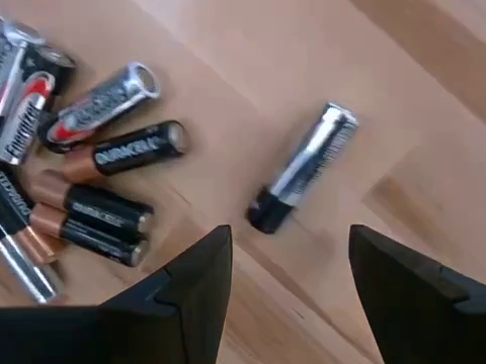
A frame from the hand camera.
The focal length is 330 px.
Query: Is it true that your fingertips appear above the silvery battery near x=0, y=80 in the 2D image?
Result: No.
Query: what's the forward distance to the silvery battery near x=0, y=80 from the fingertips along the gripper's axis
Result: Approx. 0.031 m.
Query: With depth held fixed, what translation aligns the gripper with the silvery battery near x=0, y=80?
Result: Move 0.110 m to the left and 0.049 m up to align with the silvery battery near x=0, y=80.
